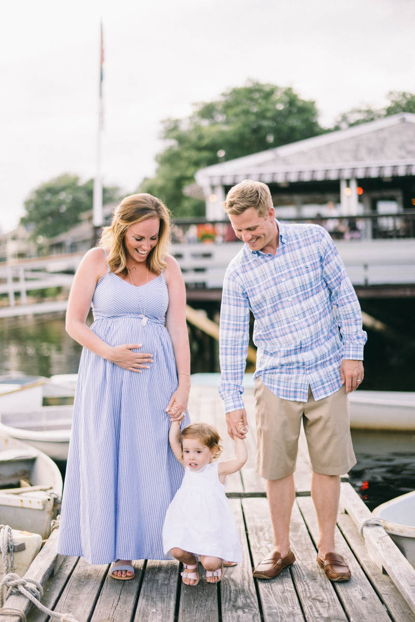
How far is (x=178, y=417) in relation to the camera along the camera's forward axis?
276 centimetres

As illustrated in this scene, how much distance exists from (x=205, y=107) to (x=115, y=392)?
41946 millimetres

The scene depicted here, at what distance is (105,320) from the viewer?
281 cm

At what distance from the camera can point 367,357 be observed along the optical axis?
45.8 ft

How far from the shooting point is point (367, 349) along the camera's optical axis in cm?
1477

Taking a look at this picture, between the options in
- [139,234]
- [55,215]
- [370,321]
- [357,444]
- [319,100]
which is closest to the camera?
[139,234]

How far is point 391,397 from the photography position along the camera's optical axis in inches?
295

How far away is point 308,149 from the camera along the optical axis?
17.0m

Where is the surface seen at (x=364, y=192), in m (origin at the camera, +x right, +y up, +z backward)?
(4.25, 3.21, -16.69)

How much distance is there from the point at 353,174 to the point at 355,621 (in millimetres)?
14360

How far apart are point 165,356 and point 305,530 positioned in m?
1.30

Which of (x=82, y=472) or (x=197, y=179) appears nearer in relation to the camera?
(x=82, y=472)

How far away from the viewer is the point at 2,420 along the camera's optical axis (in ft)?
22.0

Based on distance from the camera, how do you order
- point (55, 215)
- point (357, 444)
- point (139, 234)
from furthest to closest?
point (55, 215) > point (357, 444) > point (139, 234)

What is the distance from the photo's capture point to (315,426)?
8.73 feet

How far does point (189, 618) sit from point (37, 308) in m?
13.4

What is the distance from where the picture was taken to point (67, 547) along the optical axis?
9.04 ft

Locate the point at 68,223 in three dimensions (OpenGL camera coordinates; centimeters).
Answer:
(-1490, 938, -6644)

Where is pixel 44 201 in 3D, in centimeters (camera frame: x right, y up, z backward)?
(-1773, 1192, -6725)

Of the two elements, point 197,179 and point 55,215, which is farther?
point 55,215

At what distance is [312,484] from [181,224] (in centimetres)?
956

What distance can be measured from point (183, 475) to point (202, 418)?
3524 millimetres
